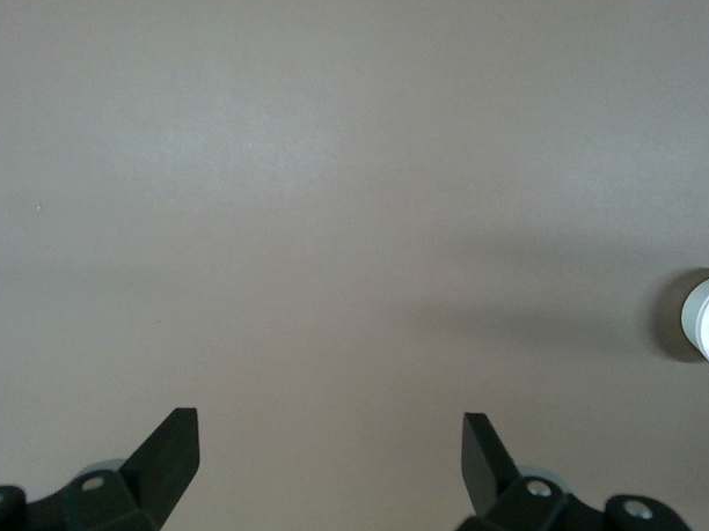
**Depth of point [238, 190] from the viewer? A rough figure will do.**
553 mm

**Looking at this photo, what's the depth of point [26, 12]? A rough figure will do.**
535 mm

**From the camera, how far is point [379, 258]? A rough figure will do.**
554 mm

**Distance between point [510, 385] and point [4, 393] please
A rough figure will do.**
685 mm

**Is point [492, 523] nearer to the camera than point [510, 385], or the other way round?**
point [492, 523]

